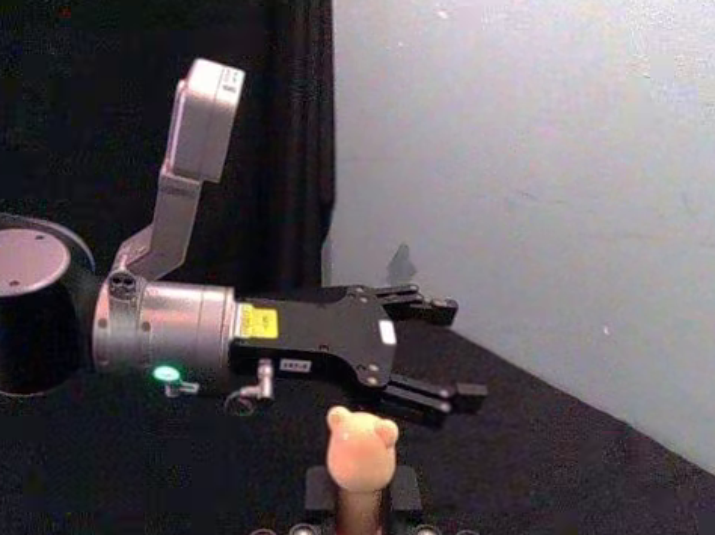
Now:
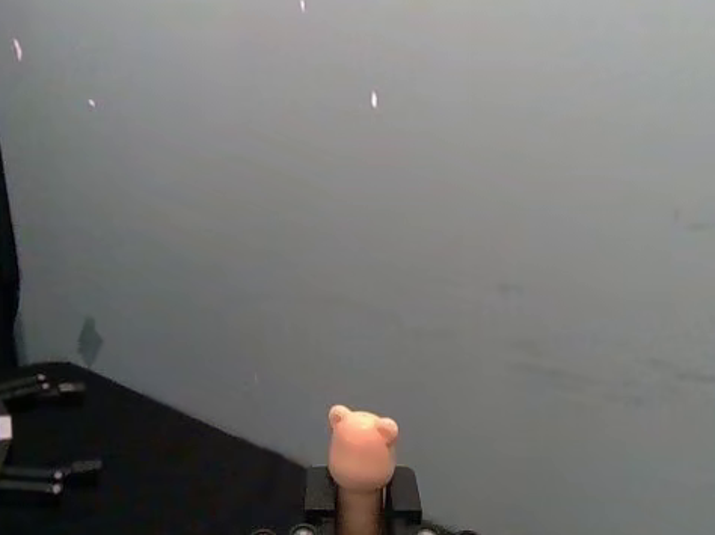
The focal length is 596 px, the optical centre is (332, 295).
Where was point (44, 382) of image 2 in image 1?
[416, 292]
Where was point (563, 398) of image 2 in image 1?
out of view
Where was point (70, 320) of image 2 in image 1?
[382, 245]
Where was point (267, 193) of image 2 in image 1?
[669, 105]
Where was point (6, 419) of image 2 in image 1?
[388, 325]
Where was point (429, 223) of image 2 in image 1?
out of view
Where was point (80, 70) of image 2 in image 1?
out of view
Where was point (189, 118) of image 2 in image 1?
[567, 19]
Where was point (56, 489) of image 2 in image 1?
[444, 407]
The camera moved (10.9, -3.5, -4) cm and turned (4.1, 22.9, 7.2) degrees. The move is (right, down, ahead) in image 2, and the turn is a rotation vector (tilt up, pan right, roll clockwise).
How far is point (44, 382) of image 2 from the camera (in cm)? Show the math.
Same point in image 1: (416, 292)
Lens distortion: small
Without the rotation = (416, 292) rotated by (-4.1, -22.9, -7.2) degrees = (176, 340)
Disparity in x = 176 − 44 = 132 px
Pixels from centre = 176 − 332 = -156 px
Depth = (focal length × move right − pixels from centre × move ahead) / disparity = (596 × 10.9 − (-156) × (-4)) / 132 = (6496.4 − 624) / 132 = 5872.4 / 132 = 44.5 cm
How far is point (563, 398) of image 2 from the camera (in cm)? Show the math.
Same point in image 1: out of view, so can't triangulate
Estimated depth ≈ 43.8 cm
